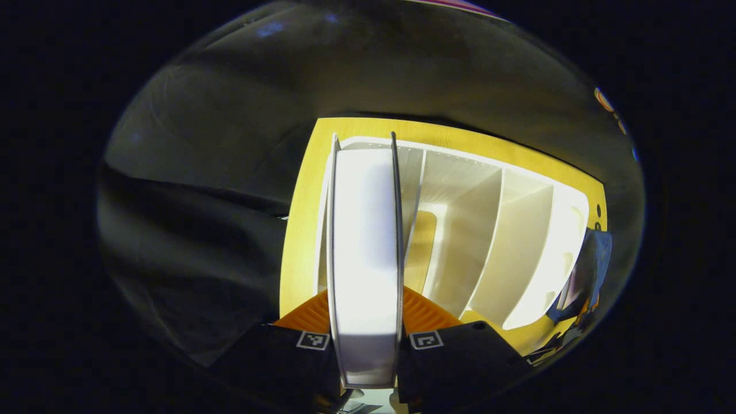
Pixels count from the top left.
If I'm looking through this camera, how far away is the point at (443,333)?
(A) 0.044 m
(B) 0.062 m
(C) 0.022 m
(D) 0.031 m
(B) 0.062 m
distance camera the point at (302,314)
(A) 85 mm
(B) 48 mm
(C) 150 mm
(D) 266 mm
(A) 85 mm
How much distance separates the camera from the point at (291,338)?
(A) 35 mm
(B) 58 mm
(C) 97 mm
(B) 58 mm
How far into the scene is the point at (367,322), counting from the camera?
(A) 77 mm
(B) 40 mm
(A) 77 mm
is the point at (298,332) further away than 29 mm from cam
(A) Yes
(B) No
(A) Yes
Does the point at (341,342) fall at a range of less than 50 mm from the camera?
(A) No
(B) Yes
(A) No
